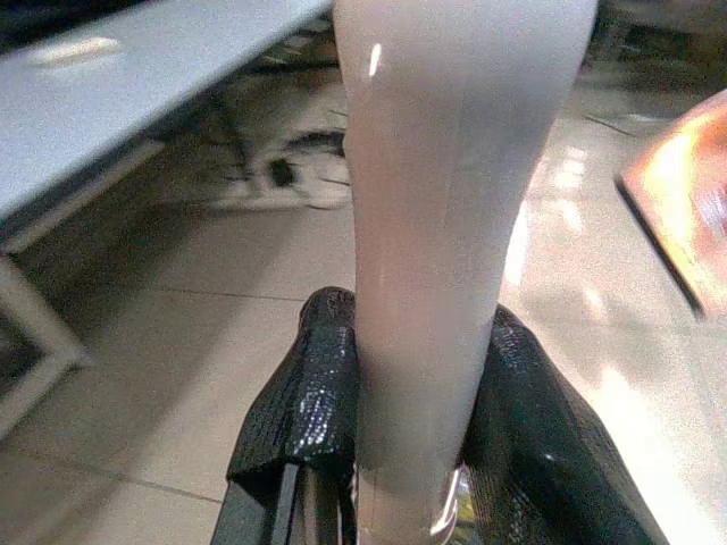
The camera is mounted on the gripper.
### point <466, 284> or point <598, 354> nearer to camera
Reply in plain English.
Between point <466, 284> and point <598, 354>, the one closer to the camera is point <466, 284>.

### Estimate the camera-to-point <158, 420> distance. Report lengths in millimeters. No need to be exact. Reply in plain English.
Along the camera's viewing axis, point <158, 420> is 915 mm out.

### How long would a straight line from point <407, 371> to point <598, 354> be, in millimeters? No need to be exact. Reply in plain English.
The distance separating point <407, 371> and point <598, 354> is roughly 956 mm.

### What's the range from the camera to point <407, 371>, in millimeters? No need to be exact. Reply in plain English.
From where the picture was taken, point <407, 371> is about 67 mm away.

